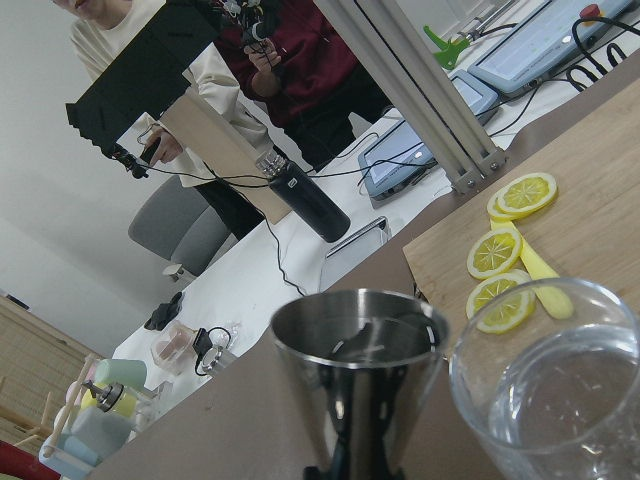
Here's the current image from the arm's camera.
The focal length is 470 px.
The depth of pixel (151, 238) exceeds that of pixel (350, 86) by 71 cm.
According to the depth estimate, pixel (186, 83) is 111 cm from the camera.
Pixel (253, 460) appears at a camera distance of 52 cm.
